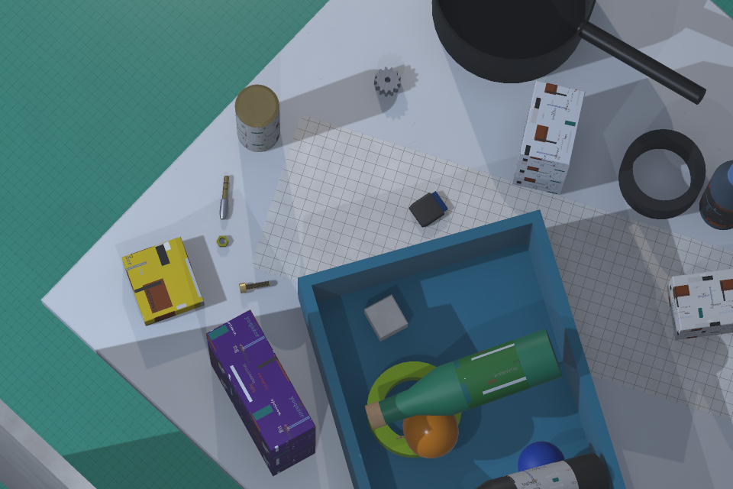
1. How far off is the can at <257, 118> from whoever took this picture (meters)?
4.00 m
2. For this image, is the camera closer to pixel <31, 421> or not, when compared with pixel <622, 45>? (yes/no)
No
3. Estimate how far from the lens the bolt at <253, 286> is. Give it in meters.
4.09 m
